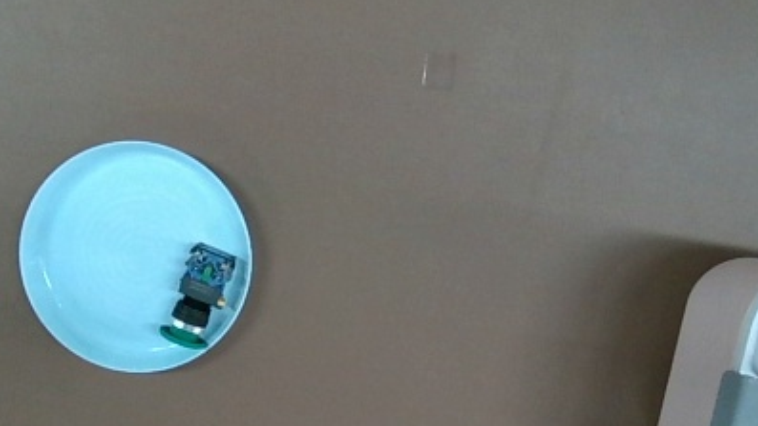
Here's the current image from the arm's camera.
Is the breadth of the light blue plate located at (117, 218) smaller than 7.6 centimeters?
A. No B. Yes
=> A
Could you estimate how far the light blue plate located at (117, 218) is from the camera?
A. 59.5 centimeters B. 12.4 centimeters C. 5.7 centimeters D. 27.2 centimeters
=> A
